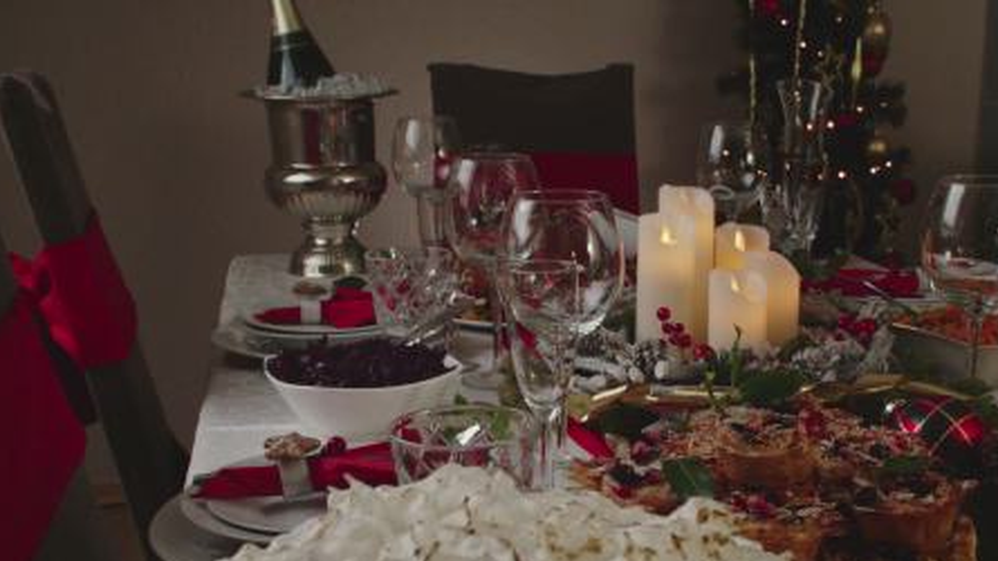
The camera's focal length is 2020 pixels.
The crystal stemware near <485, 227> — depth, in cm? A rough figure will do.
194
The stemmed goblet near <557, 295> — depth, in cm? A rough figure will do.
161
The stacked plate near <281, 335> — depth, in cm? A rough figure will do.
198
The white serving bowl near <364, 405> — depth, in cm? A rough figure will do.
164
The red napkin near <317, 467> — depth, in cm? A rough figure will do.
147
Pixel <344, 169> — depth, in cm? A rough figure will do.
255
